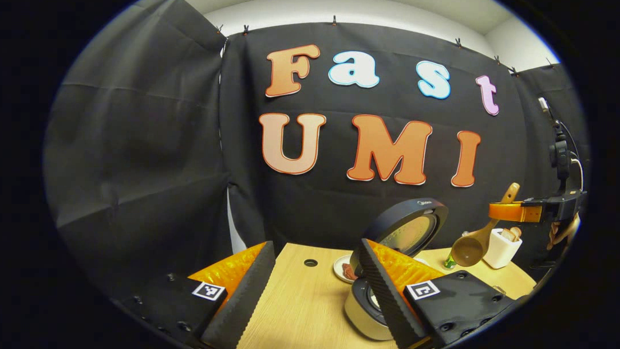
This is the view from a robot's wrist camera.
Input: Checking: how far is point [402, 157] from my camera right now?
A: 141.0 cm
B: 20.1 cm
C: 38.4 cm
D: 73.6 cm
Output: D: 73.6 cm
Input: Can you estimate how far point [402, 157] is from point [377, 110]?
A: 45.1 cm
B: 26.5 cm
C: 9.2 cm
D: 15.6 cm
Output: B: 26.5 cm
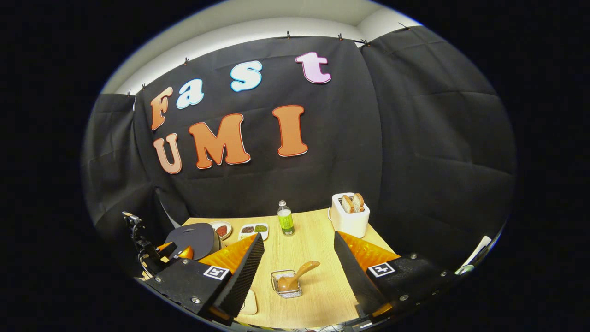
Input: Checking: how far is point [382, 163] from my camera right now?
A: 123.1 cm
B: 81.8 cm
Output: B: 81.8 cm
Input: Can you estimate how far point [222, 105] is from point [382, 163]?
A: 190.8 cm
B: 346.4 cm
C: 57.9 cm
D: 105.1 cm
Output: D: 105.1 cm
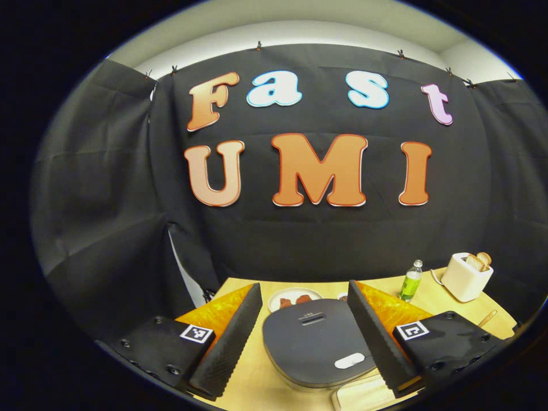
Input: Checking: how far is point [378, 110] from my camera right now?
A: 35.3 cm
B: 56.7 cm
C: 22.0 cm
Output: B: 56.7 cm
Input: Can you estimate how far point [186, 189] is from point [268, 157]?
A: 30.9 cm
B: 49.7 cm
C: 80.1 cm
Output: B: 49.7 cm
